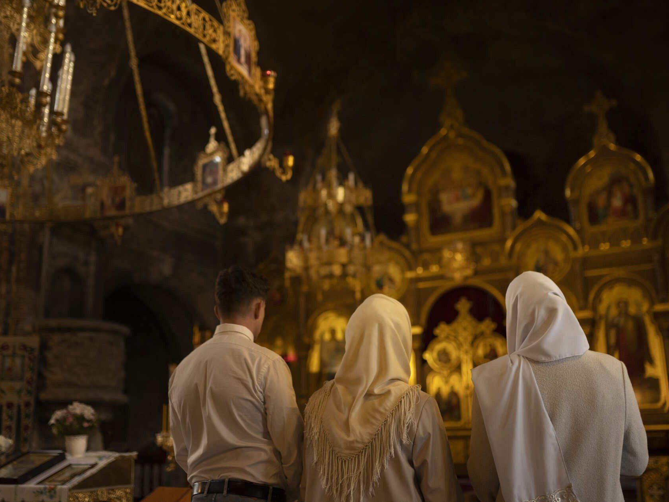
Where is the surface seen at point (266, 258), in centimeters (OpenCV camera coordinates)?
(-108, 11, 1156)

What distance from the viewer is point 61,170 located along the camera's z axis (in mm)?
8490

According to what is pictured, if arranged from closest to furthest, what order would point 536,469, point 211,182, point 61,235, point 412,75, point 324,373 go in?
point 536,469 → point 211,182 → point 61,235 → point 324,373 → point 412,75

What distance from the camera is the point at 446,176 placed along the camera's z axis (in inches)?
404

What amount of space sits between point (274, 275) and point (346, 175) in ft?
8.81

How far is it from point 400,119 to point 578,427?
11066mm

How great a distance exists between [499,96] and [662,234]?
486cm

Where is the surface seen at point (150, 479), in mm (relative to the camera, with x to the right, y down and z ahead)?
(-2410, 2992, 9503)

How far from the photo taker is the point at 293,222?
38.3 feet

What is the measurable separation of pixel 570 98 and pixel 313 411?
1093 cm

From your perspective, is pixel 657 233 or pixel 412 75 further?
pixel 412 75

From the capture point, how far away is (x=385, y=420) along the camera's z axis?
2.35m

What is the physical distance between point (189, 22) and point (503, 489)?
308 cm

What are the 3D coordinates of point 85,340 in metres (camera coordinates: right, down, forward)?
(-2.61, 0.94, 7.58)

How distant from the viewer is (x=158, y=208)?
5390 mm

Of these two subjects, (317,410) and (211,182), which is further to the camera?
(211,182)

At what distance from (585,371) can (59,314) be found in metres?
7.13

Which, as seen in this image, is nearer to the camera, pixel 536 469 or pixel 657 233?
pixel 536 469

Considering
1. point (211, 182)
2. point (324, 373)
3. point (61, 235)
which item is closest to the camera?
point (211, 182)

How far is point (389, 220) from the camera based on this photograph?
13142mm

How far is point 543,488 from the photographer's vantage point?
2.27 metres

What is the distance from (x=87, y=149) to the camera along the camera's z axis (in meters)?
8.87

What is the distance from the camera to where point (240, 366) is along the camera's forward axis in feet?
8.40
